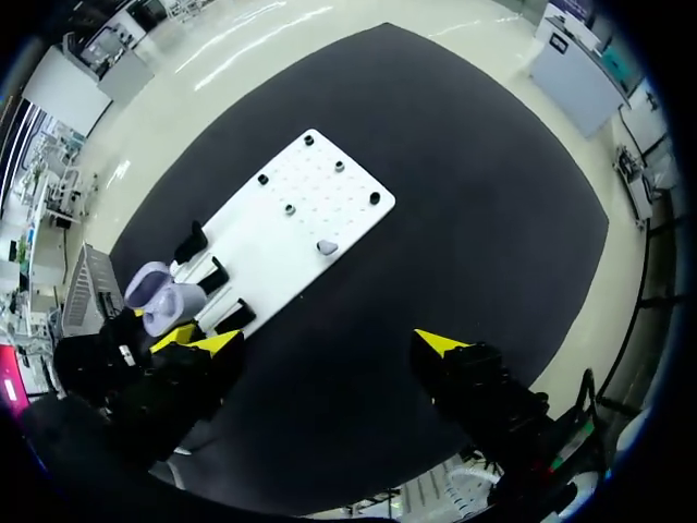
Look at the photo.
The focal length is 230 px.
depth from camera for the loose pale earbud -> roughly 9.1 inches
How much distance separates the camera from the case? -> roughly 4.7 inches
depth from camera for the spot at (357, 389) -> roughly 9.2 inches
